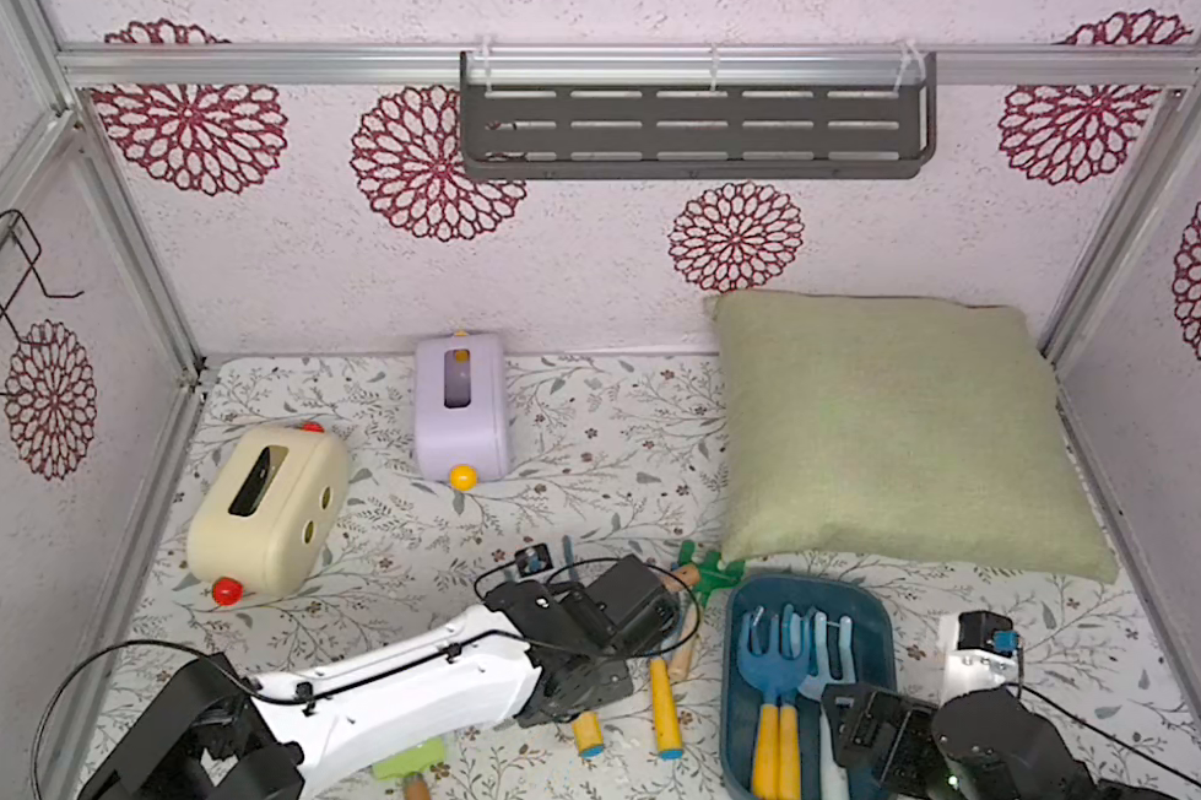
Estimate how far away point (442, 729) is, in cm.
55.5
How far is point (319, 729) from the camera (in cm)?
47.3
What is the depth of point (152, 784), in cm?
45.9
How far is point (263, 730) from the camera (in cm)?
46.4
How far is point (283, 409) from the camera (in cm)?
119.0
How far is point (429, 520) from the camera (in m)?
1.073
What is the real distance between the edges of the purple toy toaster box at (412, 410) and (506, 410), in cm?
11.0
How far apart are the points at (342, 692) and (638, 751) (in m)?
0.475
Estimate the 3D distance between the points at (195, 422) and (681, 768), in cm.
76.1
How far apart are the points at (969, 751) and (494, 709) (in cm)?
29.2
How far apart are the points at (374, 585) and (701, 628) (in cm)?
36.4
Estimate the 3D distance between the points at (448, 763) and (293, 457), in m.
0.371
